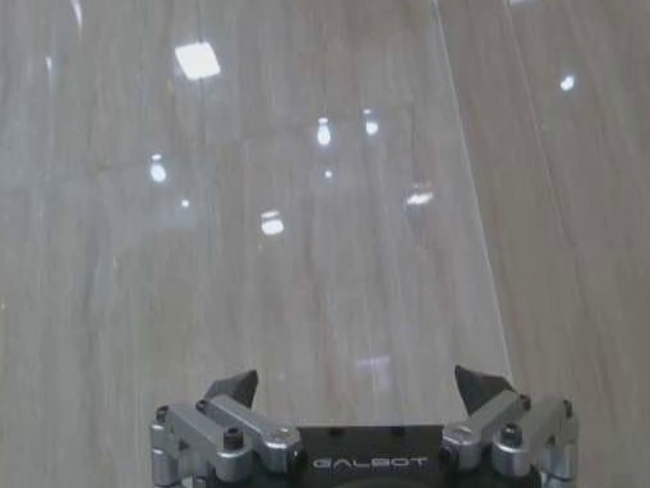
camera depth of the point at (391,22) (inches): 32.2
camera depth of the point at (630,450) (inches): 15.5
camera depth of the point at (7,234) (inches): 31.2
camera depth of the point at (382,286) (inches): 27.5
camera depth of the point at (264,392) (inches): 26.2
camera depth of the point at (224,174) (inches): 30.6
